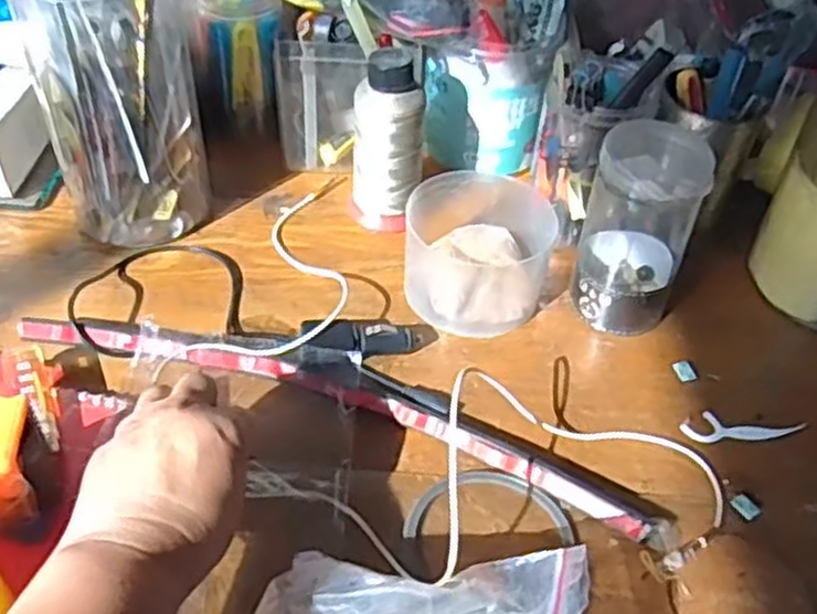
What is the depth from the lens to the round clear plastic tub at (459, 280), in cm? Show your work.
Edge pixels: (480, 172), (480, 337)
Physical span across the line of sight ~ 11.1 cm
Span in the image = 337 - 172 = 165 px
Focal length ~ 820 px
Distance from the camera = focal length * physical span / span in the image = 820 * 11.1 / 165 = 55.2 cm
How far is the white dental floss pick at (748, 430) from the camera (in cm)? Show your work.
Edge pixels: (684, 420), (792, 434)
Physical span across the line of sight ~ 6.4 cm
Span in the image = sqrt((792 - 684)**2 + (434 - 420)**2) = 109 px
Distance from the camera = focal length * physical span / span in the image = 820 * 6.4 / 109 = 48.1 cm
